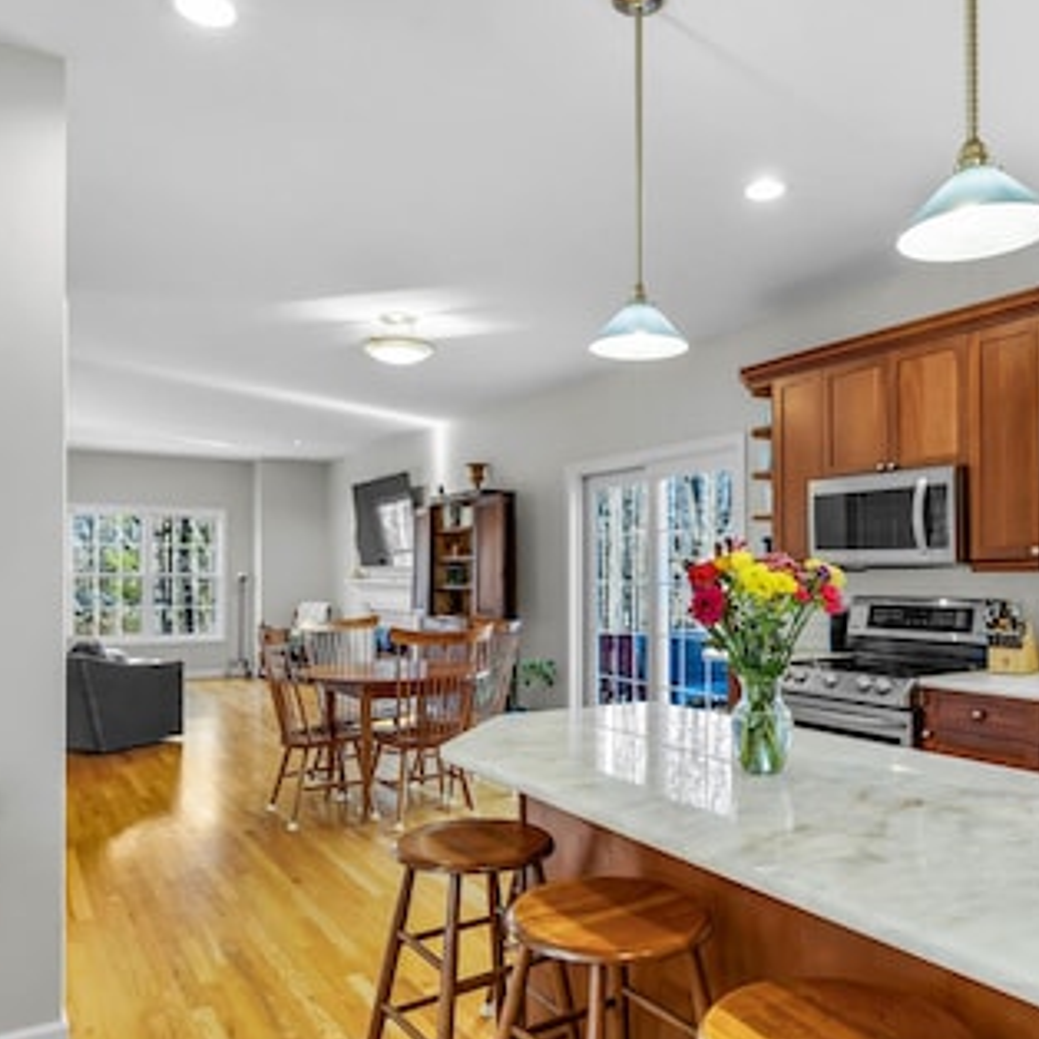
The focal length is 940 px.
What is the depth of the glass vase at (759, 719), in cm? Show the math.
Edges: (762, 676), (762, 776)
Actual size ≈ 20.3 cm
Apparent size = 776 - 676 = 100 px
Distance = focal length × actual size / apparent size = 940 × 20.3 / 100 = 190.8 cm
